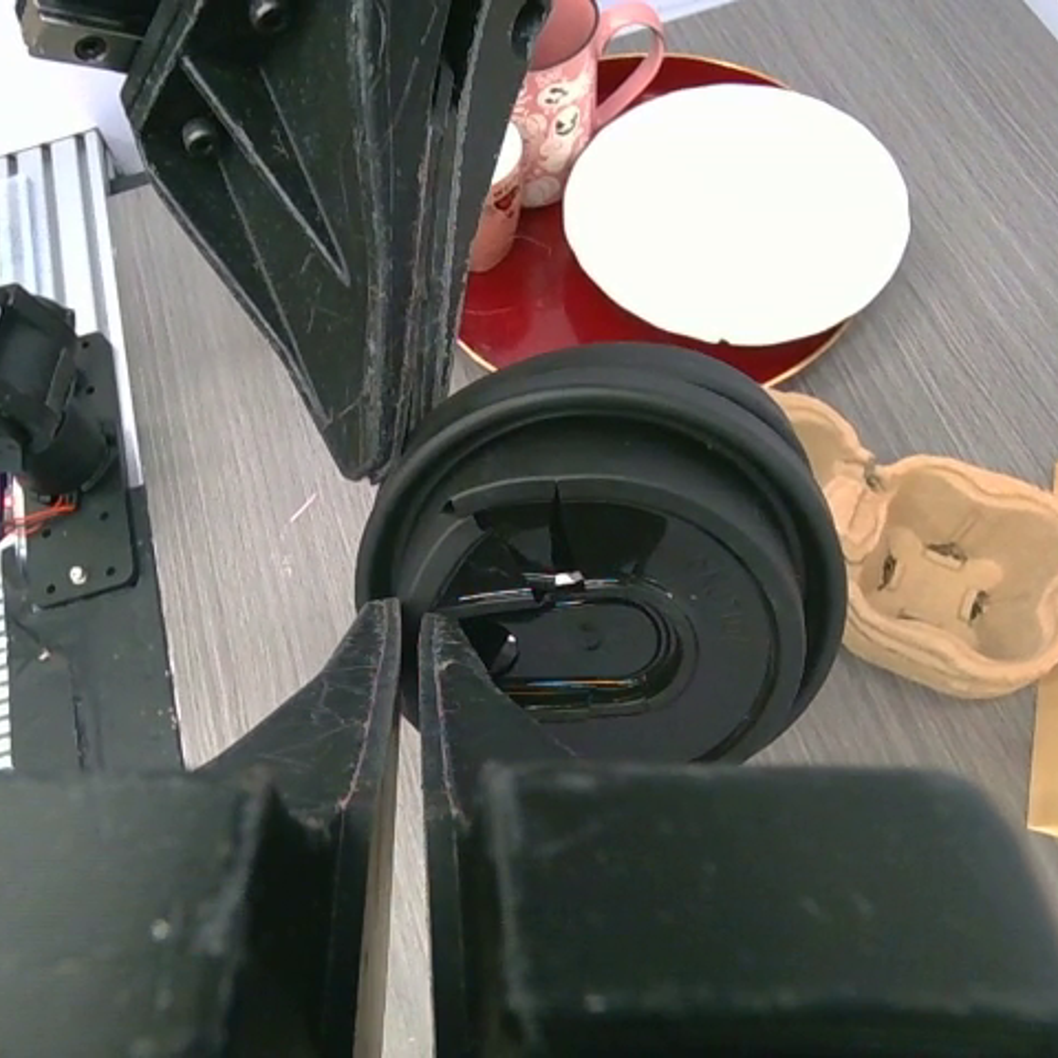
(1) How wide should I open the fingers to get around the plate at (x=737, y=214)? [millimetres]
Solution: 208 mm.
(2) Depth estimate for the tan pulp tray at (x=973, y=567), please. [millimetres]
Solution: 447 mm.
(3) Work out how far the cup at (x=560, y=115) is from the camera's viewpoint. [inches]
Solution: 21.2 in.
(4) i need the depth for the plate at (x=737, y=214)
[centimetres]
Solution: 56.1 cm.
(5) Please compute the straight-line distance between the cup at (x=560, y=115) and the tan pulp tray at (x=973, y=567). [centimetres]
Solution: 35.6 cm.
